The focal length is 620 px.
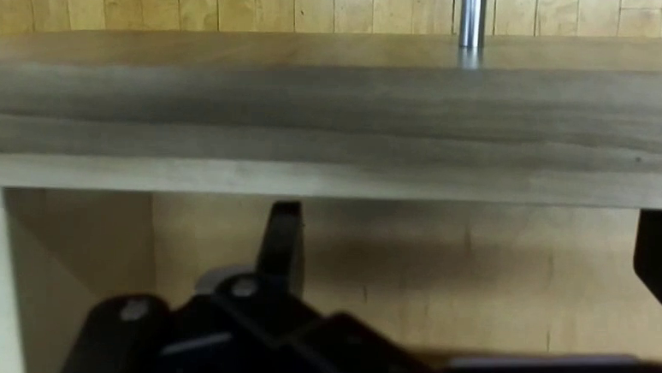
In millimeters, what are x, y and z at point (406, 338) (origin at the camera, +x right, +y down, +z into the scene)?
(31, 62, 257)

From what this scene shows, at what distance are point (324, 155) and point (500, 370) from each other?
5.4 cm

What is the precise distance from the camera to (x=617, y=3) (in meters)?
0.856

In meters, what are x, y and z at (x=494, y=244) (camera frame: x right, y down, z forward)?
(0.064, 0.022, 0.242)

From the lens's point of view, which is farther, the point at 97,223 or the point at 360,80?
the point at 97,223

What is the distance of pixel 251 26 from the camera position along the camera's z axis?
924mm

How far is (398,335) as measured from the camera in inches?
10.12

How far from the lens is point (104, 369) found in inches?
3.72

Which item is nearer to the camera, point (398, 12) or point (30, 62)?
point (30, 62)

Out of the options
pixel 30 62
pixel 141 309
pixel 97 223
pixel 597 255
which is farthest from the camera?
pixel 597 255

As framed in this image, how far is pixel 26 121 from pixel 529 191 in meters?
0.105

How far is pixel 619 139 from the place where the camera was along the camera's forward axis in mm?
118

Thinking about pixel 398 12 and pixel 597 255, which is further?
pixel 398 12

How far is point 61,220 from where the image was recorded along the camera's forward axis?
189 mm

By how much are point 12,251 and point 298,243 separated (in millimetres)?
80

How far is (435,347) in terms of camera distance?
0.257m

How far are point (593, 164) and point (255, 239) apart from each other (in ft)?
0.519

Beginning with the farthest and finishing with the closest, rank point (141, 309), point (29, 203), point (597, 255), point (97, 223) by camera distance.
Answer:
point (597, 255) → point (97, 223) → point (29, 203) → point (141, 309)

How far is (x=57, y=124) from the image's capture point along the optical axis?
13.2 cm

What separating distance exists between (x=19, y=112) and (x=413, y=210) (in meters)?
0.148

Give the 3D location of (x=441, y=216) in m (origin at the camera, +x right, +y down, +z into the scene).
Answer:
(0.043, 0.012, 0.241)

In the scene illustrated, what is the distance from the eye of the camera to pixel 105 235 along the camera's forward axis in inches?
8.56
